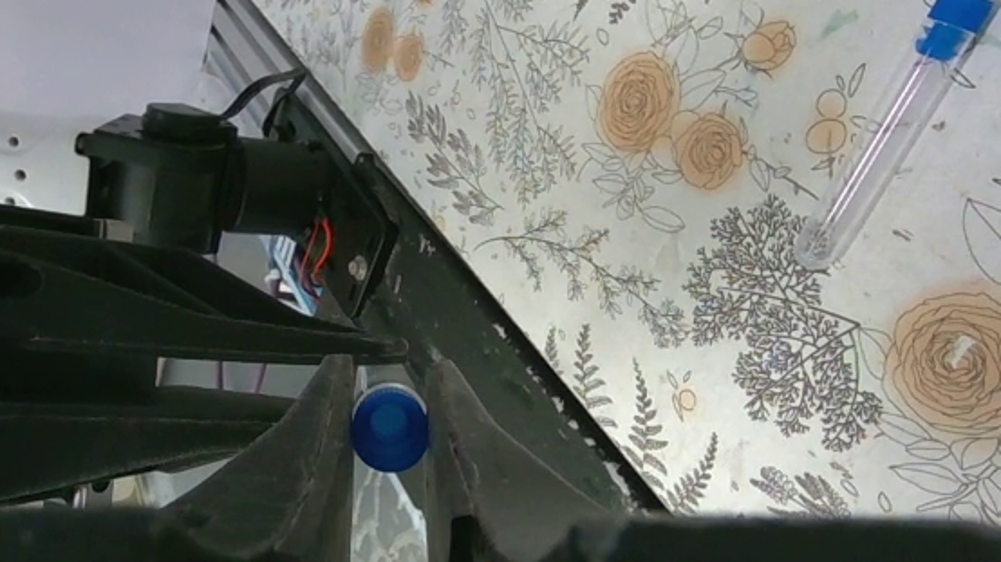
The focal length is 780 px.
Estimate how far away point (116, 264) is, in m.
0.187
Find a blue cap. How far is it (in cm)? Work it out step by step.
Location: (387, 430)
Edge pixels: (389, 384), (389, 470)
Size in the image = 470 - 384 = 86 px
Real size ≈ 1.4 cm
Depth = focal length · real size / size in the image = 780 · 1.4 / 86 = 12.7 cm
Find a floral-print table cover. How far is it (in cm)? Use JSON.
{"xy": [600, 15], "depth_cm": 32.5}
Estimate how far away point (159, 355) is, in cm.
15.9
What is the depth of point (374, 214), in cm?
45.7
